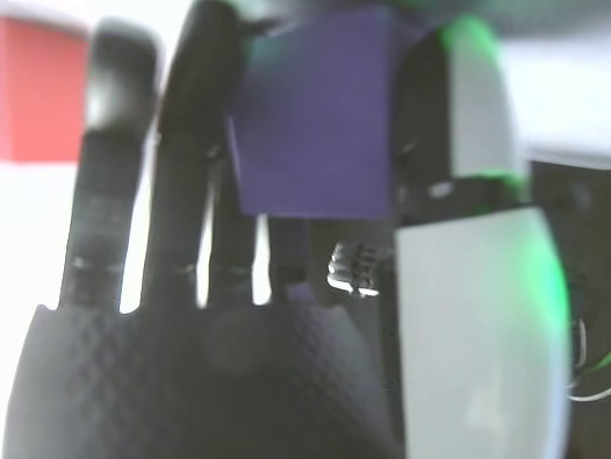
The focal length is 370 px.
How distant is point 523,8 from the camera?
78 millimetres

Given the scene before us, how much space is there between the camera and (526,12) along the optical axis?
0.079 m

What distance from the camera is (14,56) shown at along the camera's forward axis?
0.144 meters

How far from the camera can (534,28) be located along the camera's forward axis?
87 millimetres

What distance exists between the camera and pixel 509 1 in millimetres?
75

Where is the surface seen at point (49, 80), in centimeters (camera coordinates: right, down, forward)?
(-11.4, -6.7, 16.1)

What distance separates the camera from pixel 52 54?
0.158m

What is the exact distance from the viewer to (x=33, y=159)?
164 millimetres

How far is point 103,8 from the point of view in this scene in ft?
0.358

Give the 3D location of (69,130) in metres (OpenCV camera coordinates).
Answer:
(-0.116, -0.049, 0.177)

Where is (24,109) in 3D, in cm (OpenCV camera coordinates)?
(-12.2, -5.2, 15.4)

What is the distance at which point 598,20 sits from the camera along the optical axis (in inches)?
3.03
